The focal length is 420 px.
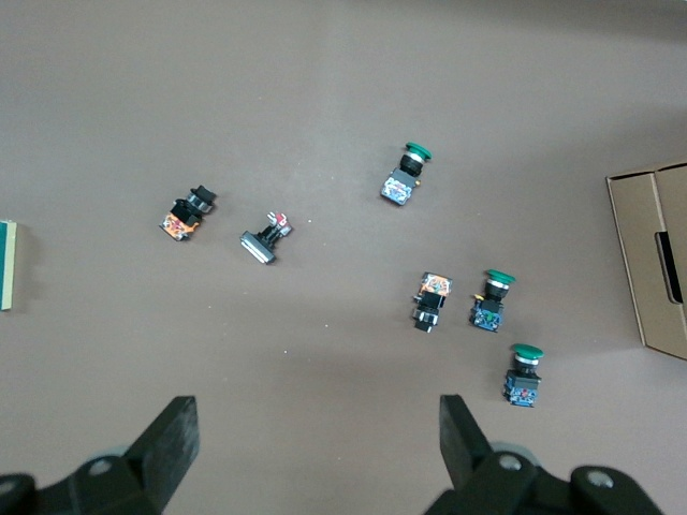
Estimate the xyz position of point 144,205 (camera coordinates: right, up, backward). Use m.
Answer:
(-0.275, 0.073, -0.564)

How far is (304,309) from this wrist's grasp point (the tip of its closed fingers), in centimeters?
40.9

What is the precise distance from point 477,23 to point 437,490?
646 mm

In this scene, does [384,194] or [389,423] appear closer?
[384,194]

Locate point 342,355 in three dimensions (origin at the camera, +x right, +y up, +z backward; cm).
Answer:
(-0.4, -13.3, -57.3)

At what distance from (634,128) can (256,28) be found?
529 mm

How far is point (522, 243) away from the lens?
565mm

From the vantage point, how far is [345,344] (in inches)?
22.53

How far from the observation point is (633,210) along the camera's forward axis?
0.52 meters

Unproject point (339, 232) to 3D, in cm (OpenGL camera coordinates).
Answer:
(-0.9, 3.6, -56.5)

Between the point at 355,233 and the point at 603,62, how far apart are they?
0.41 m

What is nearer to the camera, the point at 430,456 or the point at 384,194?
the point at 384,194

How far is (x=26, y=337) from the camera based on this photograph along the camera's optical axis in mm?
574

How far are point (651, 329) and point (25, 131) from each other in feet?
2.90

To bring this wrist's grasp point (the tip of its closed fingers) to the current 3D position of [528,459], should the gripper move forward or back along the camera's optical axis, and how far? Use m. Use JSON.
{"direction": "back", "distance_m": 0.058}

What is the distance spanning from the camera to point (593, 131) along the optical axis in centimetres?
55.7

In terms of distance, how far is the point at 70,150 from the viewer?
56.0 centimetres

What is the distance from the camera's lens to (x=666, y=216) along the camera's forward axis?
47.5cm

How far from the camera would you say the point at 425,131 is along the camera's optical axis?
0.56 meters

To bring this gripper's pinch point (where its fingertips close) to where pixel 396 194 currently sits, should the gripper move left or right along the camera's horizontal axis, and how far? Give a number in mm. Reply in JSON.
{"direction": "right", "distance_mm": 76}

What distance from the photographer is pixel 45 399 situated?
1.895ft

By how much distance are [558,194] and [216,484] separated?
0.62 m

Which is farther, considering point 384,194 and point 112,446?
point 112,446

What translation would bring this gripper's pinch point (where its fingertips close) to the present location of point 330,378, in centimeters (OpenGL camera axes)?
(-1.1, -10.5, -41.1)

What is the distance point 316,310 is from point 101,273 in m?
0.30
